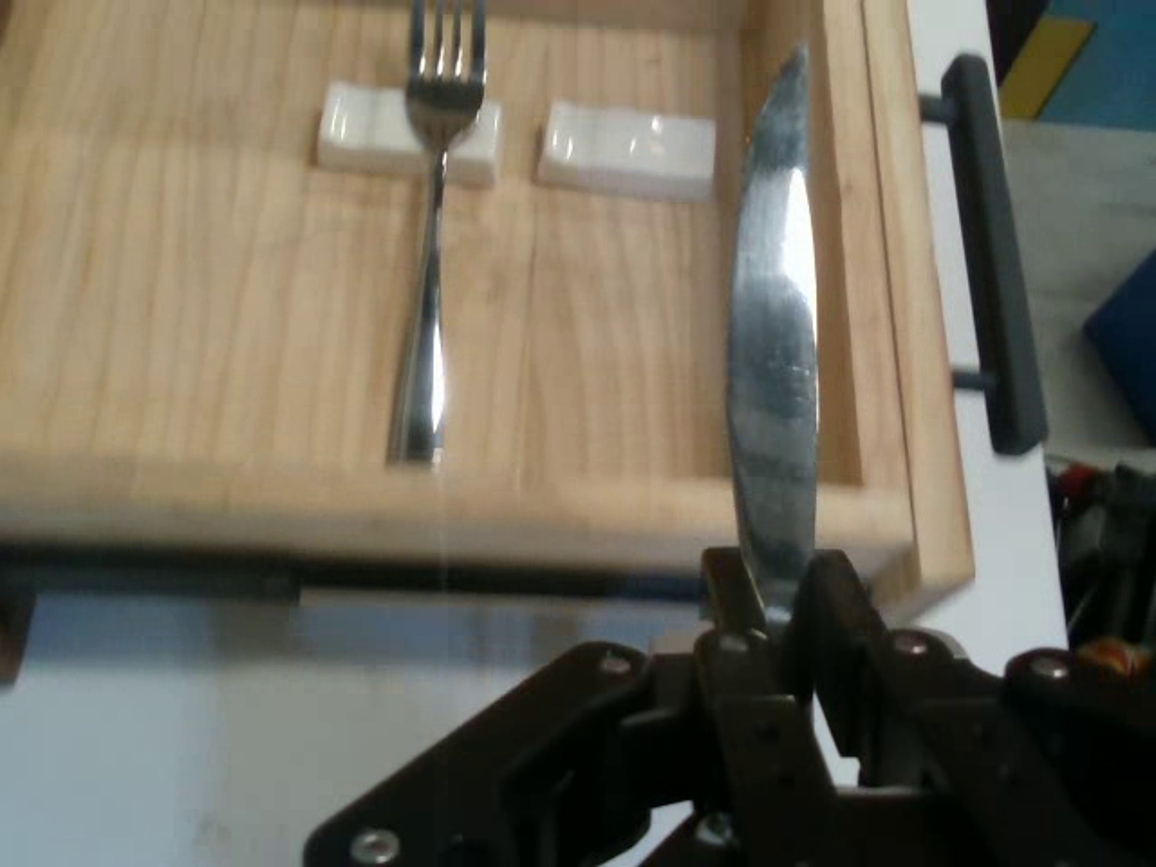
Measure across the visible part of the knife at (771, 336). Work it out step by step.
Real size ≈ 1.4 cm
Opposite edges: (728, 336), (815, 336)
Size in the image = 815 - 728 = 87 px
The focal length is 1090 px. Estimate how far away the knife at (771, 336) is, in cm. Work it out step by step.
Depth = focal length * real size / size in the image = 1090 * 1.4 / 87 = 17.5 cm
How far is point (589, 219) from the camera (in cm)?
46.6
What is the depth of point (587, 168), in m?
0.461
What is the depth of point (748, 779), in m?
0.105
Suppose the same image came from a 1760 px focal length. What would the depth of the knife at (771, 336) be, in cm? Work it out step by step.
Depth = focal length * real size / size in the image = 1760 * 1.4 / 87 = 28.3 cm
